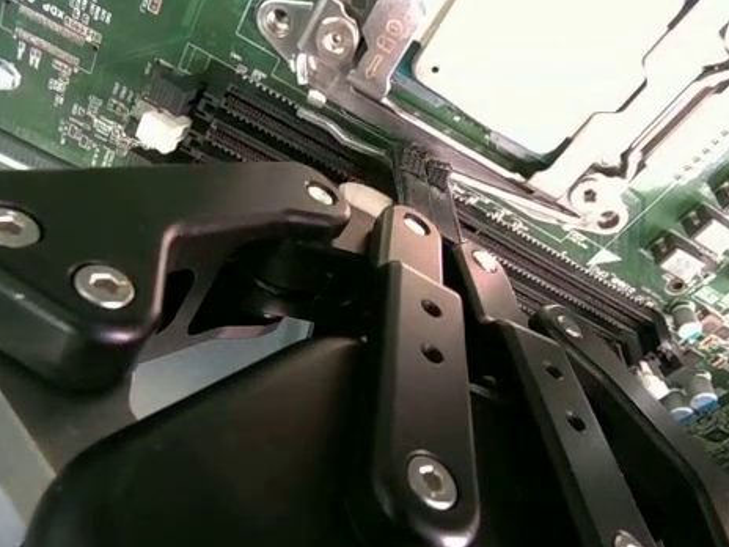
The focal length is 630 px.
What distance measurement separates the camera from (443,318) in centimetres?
9.9

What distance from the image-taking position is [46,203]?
79mm

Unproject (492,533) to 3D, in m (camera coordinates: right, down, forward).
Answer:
(0.016, 0.032, 0.075)

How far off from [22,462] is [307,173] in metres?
0.072

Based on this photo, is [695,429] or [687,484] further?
[695,429]

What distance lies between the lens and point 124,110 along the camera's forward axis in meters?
0.155

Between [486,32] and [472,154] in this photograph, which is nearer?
[486,32]

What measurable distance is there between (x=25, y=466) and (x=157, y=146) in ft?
0.291

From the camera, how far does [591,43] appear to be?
0.421ft

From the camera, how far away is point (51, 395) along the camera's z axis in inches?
2.78

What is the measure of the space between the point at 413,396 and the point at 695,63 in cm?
10.1

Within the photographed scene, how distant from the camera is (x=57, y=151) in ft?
0.539

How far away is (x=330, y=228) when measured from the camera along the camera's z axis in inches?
4.52

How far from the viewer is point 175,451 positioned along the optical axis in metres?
0.064

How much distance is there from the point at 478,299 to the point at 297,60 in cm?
6.7

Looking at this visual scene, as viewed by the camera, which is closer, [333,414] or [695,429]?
[333,414]

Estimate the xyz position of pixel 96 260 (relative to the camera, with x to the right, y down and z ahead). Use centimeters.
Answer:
(-3.3, -0.2, 7.6)

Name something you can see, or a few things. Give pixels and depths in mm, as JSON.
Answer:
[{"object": "cpu", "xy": [553, 10], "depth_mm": 124}]
